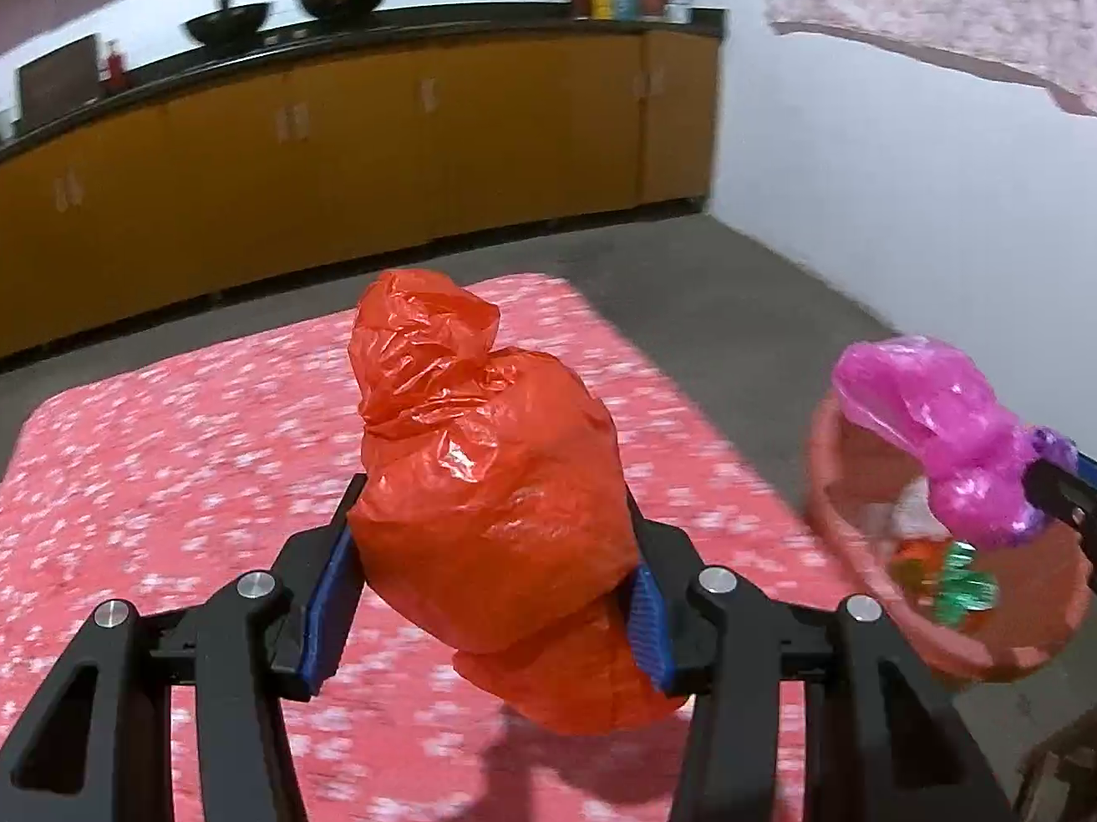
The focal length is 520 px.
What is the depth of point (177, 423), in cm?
34.0
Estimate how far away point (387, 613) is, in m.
0.22
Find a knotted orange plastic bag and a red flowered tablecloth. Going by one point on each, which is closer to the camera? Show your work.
Knotted orange plastic bag: at (481, 479), depth ≈ 8.3 cm
Red flowered tablecloth: at (173, 479), depth ≈ 29.3 cm
Compare the depths: 8.3 < 29.3
Answer: knotted orange plastic bag
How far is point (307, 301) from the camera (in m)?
1.53
